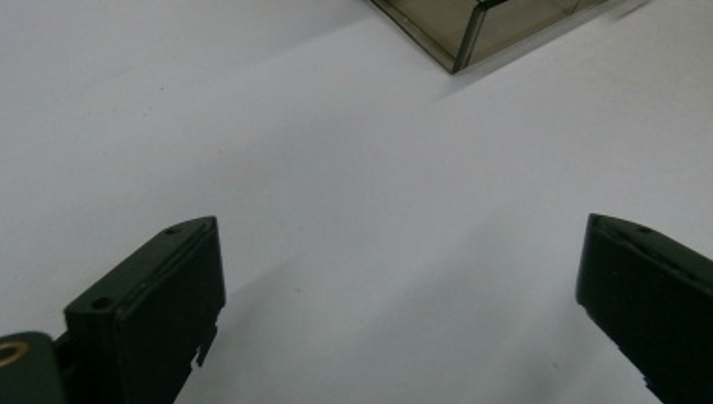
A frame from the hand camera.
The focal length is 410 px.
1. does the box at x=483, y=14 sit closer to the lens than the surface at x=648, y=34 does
Yes
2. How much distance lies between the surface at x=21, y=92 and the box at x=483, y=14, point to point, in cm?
17.4cm
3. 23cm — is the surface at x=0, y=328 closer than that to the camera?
Yes
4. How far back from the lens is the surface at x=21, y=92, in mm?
153mm
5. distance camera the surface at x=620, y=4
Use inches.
8.1in
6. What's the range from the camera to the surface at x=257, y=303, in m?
0.113m
